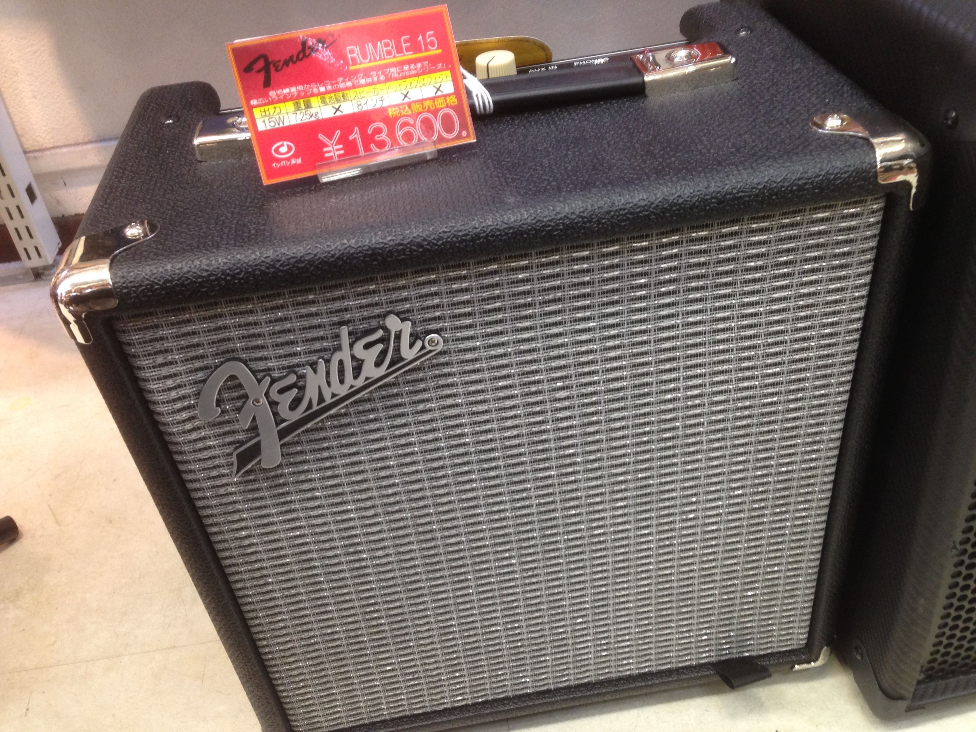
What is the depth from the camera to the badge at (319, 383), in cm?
43.9
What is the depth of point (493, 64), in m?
0.520
